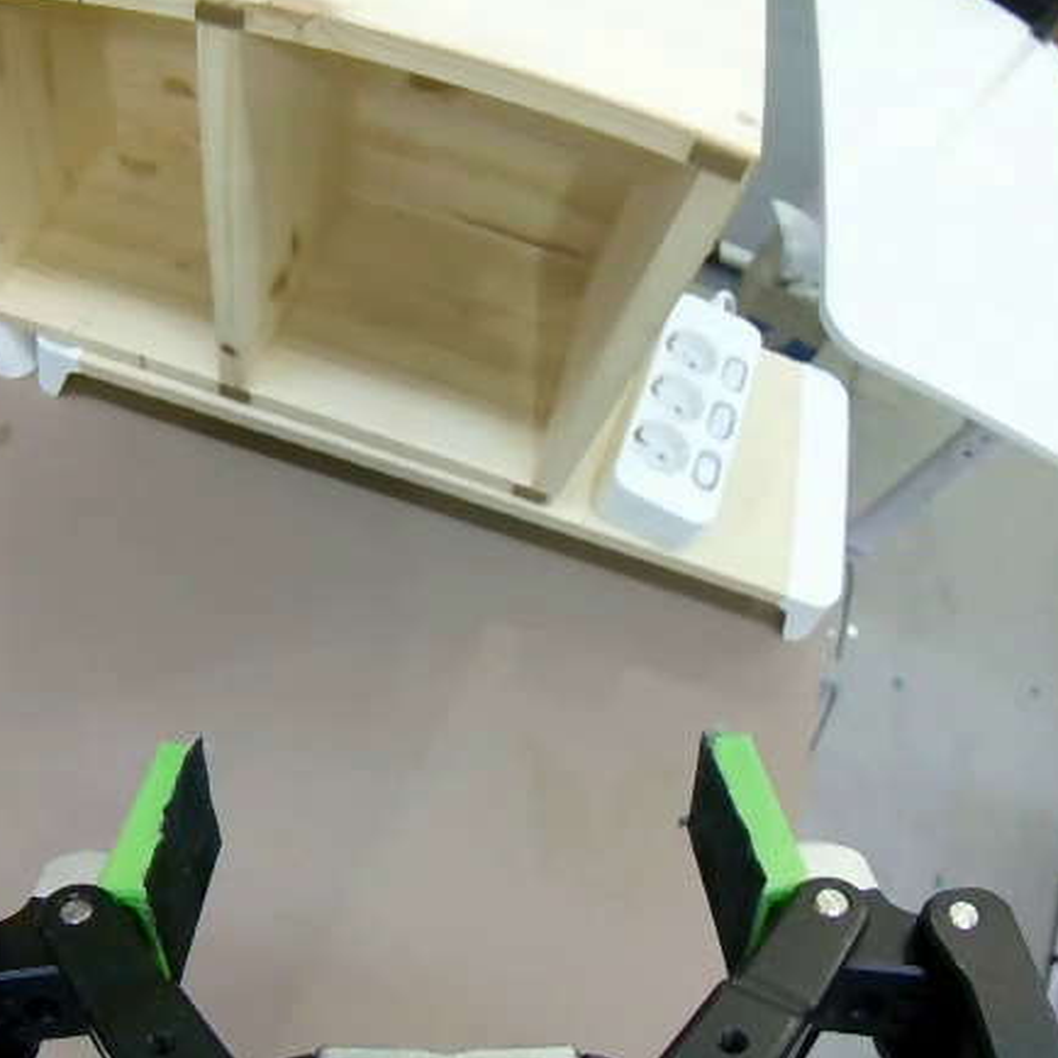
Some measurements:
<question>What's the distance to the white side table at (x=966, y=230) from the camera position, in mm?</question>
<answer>868 millimeters</answer>
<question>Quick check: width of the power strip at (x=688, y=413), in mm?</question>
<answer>67 millimeters</answer>
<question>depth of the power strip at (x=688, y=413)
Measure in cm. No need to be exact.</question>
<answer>54 centimeters</answer>
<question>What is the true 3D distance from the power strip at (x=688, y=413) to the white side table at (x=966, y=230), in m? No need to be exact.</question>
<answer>0.63 meters</answer>
